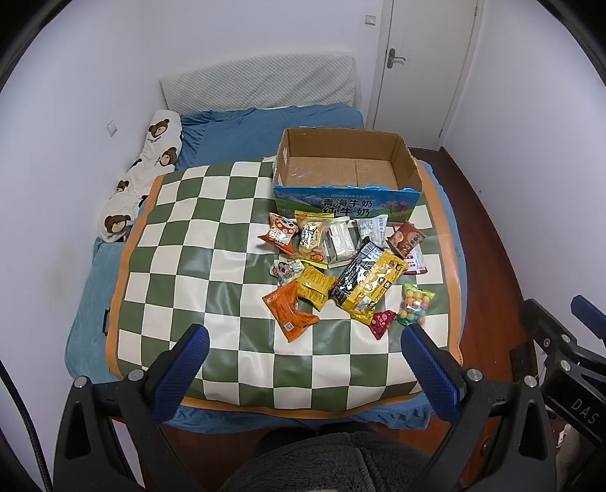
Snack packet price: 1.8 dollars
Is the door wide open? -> No, it's closed.
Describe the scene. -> A bed in a small white-walled room is covered with a checkered mat, with an open cardboard box and a pile of colorful snack packets on it. Black gripper arms with blue pads reach in from the lower edges. A white door stands at the back right.
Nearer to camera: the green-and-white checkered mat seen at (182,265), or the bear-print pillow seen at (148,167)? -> the green-and-white checkered mat
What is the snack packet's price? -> 1.8 dollars
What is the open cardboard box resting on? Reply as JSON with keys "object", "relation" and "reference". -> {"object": "open cardboard box", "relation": "on", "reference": "checkered mat"}
